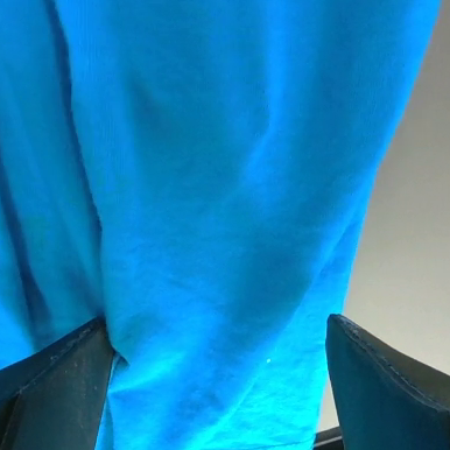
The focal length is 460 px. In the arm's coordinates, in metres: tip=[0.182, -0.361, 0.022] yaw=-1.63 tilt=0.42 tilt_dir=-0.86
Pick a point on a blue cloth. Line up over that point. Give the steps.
Blue cloth: at (153, 160)
Spot straight below the gripper: (212, 316)
Error right in the image ~ -0.015 m
Error up in the image ~ 0.056 m
Image right, in the arm's axes = (cos(yaw), sin(yaw)) = (cos(-1.63), sin(-1.63)) = (-0.059, -0.998)
Image up, in the arm's axes = (-sin(yaw), cos(yaw)) = (0.998, -0.059)
Move = error right * image right + error up * image up = -0.015 * (-0.059, -0.998) + 0.056 * (0.998, -0.059) = (0.057, 0.012) m
New position = tip + move = (0.182, -0.361) + (0.057, 0.012) = (0.239, -0.349) m
Length of the move = sqrt(0.057**2 + 0.012**2) = 0.058 m
Lined up to begin with (within 0.02 m)? 0.058 >= 0.02, so no
